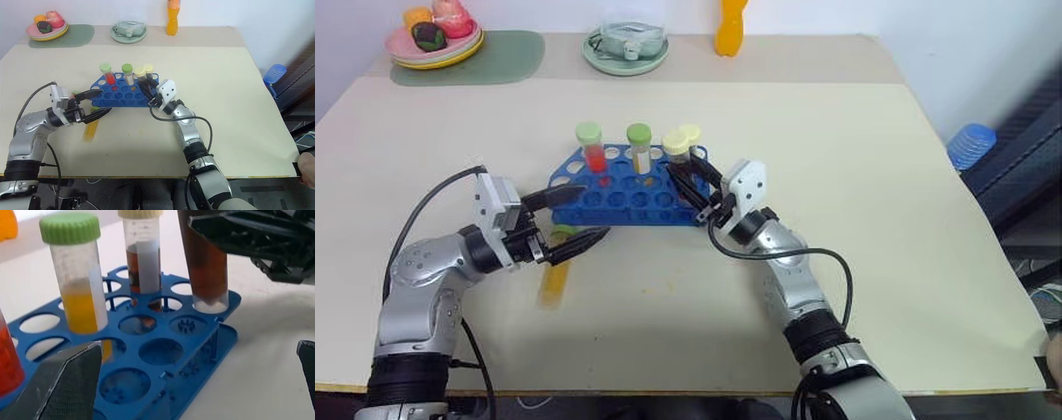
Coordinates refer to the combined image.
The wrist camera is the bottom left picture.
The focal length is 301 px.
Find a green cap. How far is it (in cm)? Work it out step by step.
Pixel: (71, 230)
Opposite edges: (41, 230), (99, 227)
Size in pixels = √((99 − 41)² + (230 − 227)²) = 58 px
Physical size ≈ 3.4 cm
Distance from the camera = focal length × physical size ÷ size in pixels = 301 × 3.4 ÷ 58 = 17.6 cm
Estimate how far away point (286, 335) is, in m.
0.27
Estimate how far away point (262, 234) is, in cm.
18.9
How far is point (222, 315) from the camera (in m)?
0.23
